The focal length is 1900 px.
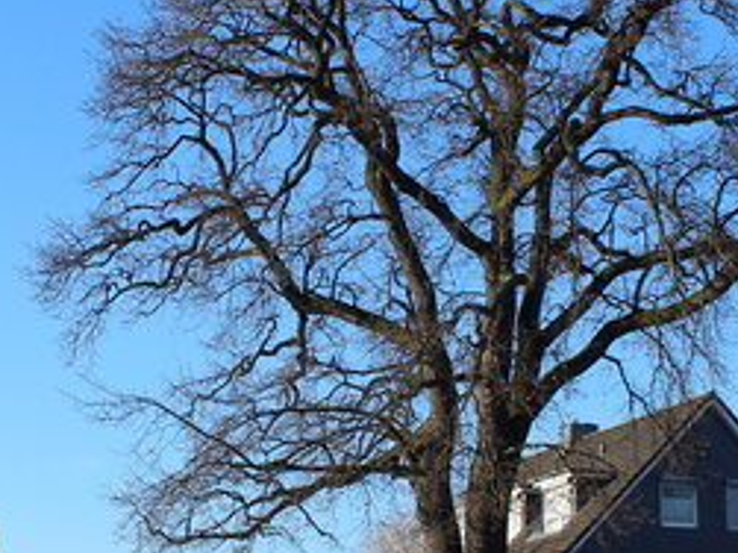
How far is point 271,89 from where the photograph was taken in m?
30.4

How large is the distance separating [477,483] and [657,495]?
24.5 meters

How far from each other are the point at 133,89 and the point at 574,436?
102 ft

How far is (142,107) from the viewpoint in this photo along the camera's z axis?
99.1 feet

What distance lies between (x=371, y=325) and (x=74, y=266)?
4867 mm

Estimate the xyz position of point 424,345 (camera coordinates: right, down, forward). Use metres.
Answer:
(0.84, 1.04, 28.65)

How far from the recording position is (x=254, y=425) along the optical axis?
93.5 feet

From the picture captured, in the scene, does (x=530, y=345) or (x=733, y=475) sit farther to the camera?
(x=733, y=475)

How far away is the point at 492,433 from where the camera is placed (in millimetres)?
28860

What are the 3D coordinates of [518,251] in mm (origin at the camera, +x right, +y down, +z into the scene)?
(2367, -386, 30334)

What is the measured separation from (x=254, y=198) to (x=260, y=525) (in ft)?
17.7

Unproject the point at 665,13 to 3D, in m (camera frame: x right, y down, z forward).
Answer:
(4.53, -4.01, 29.71)

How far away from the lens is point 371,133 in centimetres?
3008

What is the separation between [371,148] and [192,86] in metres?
3.01

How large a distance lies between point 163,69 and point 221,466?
6.30 meters

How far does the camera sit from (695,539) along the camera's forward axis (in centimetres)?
5188

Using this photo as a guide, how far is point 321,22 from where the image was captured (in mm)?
30021

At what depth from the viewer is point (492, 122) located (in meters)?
29.7

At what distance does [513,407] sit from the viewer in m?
28.6
